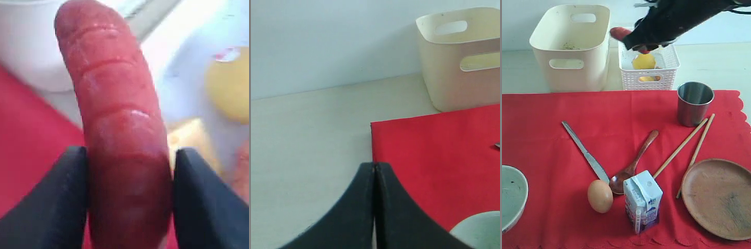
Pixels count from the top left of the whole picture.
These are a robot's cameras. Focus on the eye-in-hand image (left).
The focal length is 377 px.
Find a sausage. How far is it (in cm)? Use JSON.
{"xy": [119, 154], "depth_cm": 9.9}
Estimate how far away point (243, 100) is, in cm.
26.9
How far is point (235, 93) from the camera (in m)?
0.269
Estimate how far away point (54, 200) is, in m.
0.079
